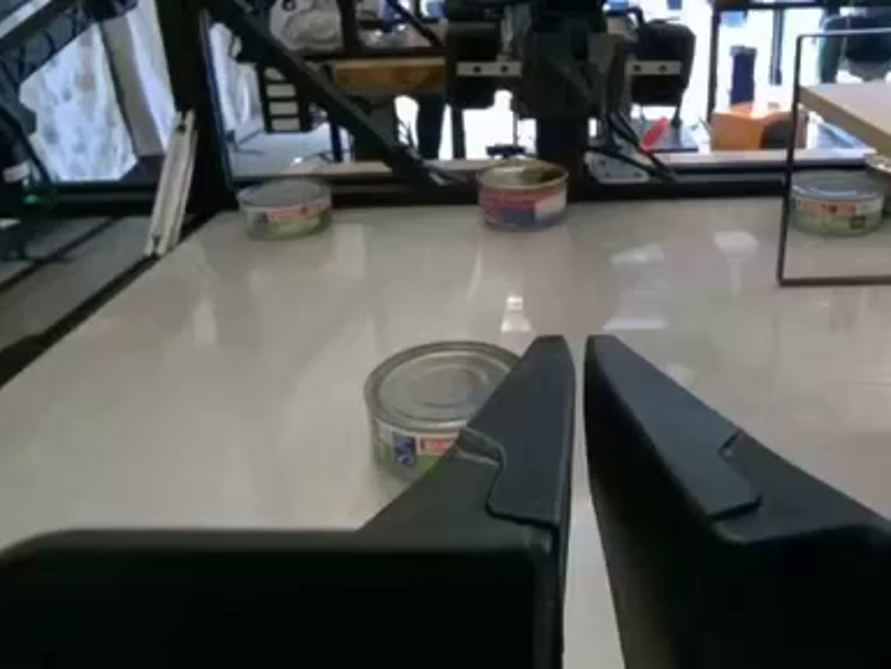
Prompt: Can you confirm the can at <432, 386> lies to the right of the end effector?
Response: No

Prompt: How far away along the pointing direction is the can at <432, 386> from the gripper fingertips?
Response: 0.241m

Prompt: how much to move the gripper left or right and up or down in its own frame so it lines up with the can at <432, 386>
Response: Left: 0.056m, down: 0.144m

